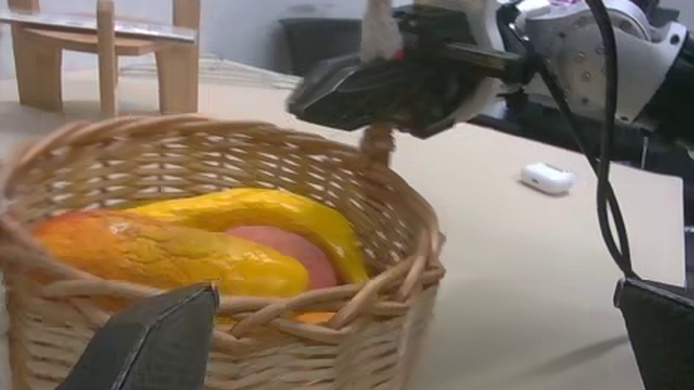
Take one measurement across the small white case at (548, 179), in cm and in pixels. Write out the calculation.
True span ~ 5.7 cm
Edges: (521, 170), (571, 187)
Span in the image = sqrt((571 - 521)**2 + (187 - 170)**2) = 53 px
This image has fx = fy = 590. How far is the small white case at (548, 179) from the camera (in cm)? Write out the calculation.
Distance = focal length * true span / span in the image = 590 * 5.7 / 53 = 63.5 cm
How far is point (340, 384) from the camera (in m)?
0.210
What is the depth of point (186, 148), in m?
0.351
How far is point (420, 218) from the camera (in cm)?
27.5
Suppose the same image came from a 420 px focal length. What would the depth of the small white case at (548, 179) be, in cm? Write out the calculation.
Distance = focal length * true span / span in the image = 420 * 5.7 / 53 = 45.2 cm
